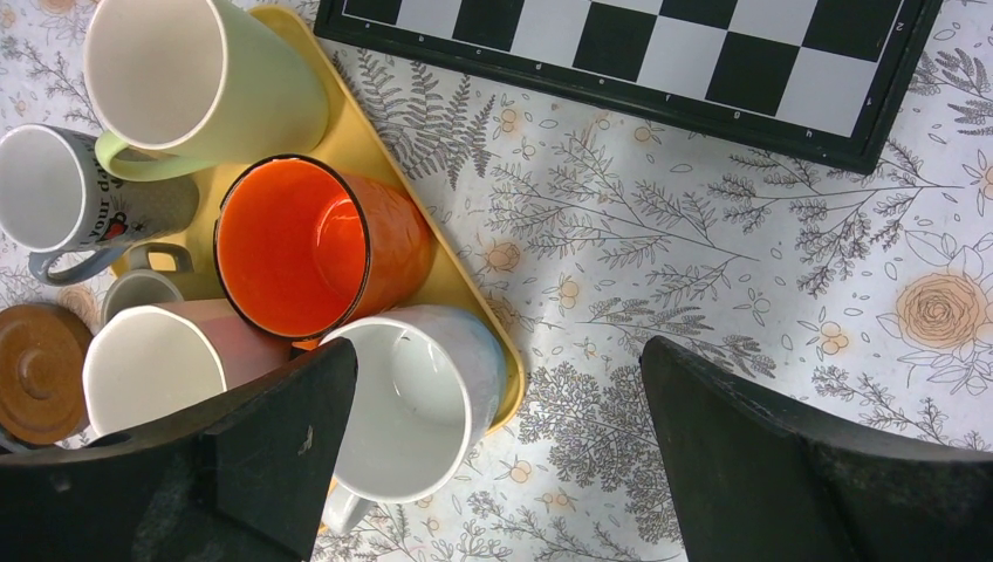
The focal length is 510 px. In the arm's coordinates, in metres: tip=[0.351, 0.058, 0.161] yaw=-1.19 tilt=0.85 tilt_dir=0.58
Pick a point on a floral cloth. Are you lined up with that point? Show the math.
Floral cloth: pixel (636, 228)
Spot straight below the gripper: (561, 304)
Error right in the picture ≈ 0.043 m
Error up in the picture ≈ 0.044 m
Picture right, in the arm's axes = (cos(yaw), sin(yaw)) = (cos(-1.19), sin(-1.19)) = (0.372, -0.928)
Picture up, in the arm's axes = (-sin(yaw), cos(yaw)) = (0.928, 0.372)
Move = error right × picture right + error up × picture up = 0.043 × (0.372, -0.928) + 0.044 × (0.928, 0.372) = (0.057, -0.024) m
Goal = tip + move = (0.351, 0.058) + (0.057, -0.024) = (0.408, 0.034) m
Length of the move = √(0.057² + (-0.024)²) = 0.062 m
Lined up (within 0.02 m)? 0.062 ≥ 0.02, so no
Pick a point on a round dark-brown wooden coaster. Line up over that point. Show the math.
Round dark-brown wooden coaster: pixel (46, 336)
Spot straight below the gripper: (561, 304)
Error right in the picture ≈ -0.390 m
Error up in the picture ≈ -0.029 m
Picture right, in the arm's axes = (cos(yaw), sin(yaw)) = (cos(-1.19), sin(-1.19)) = (0.372, -0.928)
Picture up, in the arm's axes = (-sin(yaw), cos(yaw)) = (0.928, 0.372)
Move = error right × picture right + error up × picture up = -0.390 × (0.372, -0.928) + (-0.029) × (0.928, 0.372) = (-0.172, 0.351) m
Goal = tip + move = (0.351, 0.058) + (-0.172, 0.351) = (0.179, 0.409) m
Length of the move = √((-0.172)² + 0.351²) = 0.391 m
Lined up to begin with (within 0.02 m)? 0.391 ≥ 0.02, so no
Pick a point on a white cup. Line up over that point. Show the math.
White cup: pixel (173, 351)
Spot straight below the gripper: (561, 304)
Error right in the picture ≈ -0.181 m
Error up in the picture ≈ -0.018 m
Picture right, in the arm's axes = (cos(yaw), sin(yaw)) = (cos(-1.19), sin(-1.19)) = (0.372, -0.928)
Picture up, in the arm's axes = (-sin(yaw), cos(yaw)) = (0.928, 0.372)
Move = error right × picture right + error up × picture up = -0.181 × (0.372, -0.928) + (-0.018) × (0.928, 0.372) = (-0.084, 0.161) m
Goal = tip + move = (0.351, 0.058) + (-0.084, 0.161) = (0.267, 0.219) m
Length of the move = √((-0.084)² + 0.161²) = 0.182 m
Lined up to begin with (within 0.02 m)? 0.182 ≥ 0.02, so no
